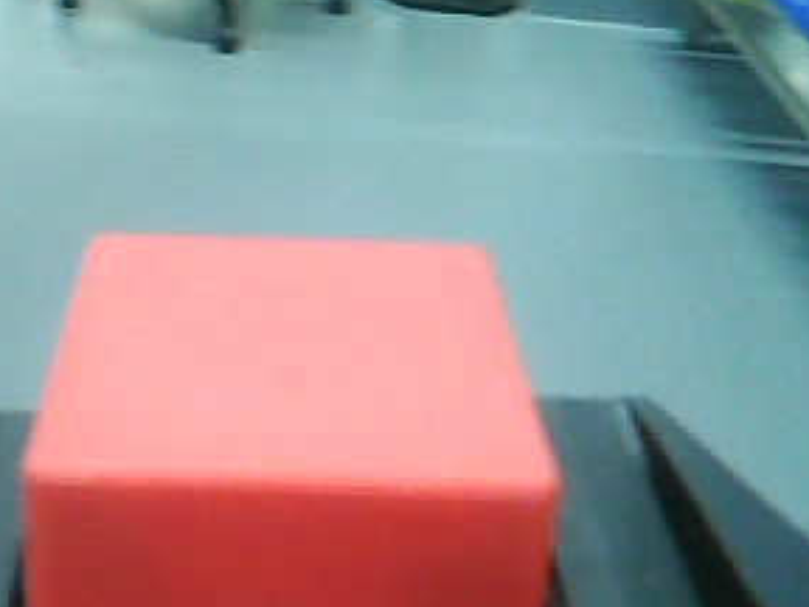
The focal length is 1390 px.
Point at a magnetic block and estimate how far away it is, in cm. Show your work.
Position in the image: (296, 479)
Endpoints: (26, 536), (551, 536)
Size in pixels = 551 - 26 = 525 px
Physical size ≈ 3.2 cm
Depth = focal length * physical size / size in pixels = 1390 * 3.2 / 525 = 8.5 cm
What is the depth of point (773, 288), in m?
2.16
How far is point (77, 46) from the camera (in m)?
2.84
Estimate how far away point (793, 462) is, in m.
1.76
